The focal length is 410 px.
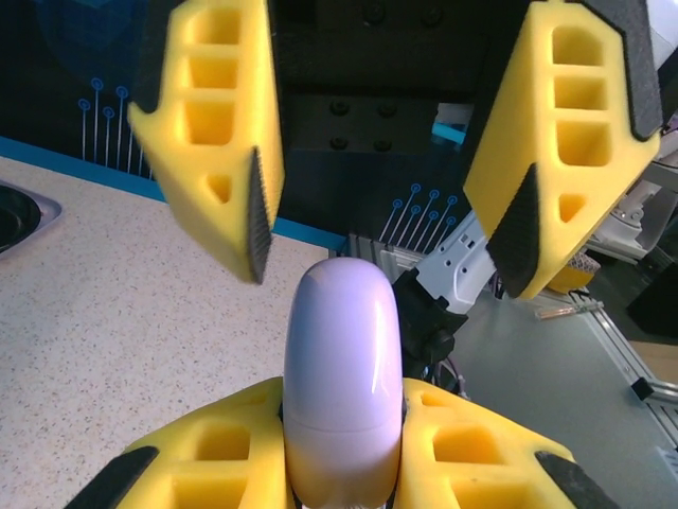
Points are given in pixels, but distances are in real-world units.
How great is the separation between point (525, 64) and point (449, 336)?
0.373m

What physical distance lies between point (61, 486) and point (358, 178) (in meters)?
0.564

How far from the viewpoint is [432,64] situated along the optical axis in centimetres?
12.7

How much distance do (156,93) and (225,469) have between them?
7.1 centimetres

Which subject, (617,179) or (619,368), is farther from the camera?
(619,368)

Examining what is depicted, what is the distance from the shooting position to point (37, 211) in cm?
51.1

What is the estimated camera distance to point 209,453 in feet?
0.225

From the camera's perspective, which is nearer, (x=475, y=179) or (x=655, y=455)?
(x=475, y=179)

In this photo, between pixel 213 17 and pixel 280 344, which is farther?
pixel 280 344

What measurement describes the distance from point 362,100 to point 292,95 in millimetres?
23

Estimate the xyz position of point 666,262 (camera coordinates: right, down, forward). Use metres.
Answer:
(2.665, 0.070, 3.314)

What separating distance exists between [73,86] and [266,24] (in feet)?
2.292

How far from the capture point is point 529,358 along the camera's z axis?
2.174 feet

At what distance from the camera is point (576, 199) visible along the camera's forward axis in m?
0.079

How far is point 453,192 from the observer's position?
2.405ft

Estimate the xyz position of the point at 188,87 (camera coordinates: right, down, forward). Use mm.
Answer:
(-31, -34, 83)

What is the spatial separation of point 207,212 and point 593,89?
0.084m

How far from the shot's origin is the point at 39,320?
1.397 ft

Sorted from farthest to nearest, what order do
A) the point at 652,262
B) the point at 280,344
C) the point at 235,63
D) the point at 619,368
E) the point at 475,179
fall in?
the point at 652,262
the point at 619,368
the point at 280,344
the point at 475,179
the point at 235,63

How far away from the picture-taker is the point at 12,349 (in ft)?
1.291

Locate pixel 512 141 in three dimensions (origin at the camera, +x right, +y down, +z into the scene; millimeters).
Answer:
(39, -25, 92)

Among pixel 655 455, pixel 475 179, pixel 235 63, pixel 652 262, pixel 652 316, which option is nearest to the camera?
pixel 235 63

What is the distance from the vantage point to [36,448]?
0.336 m
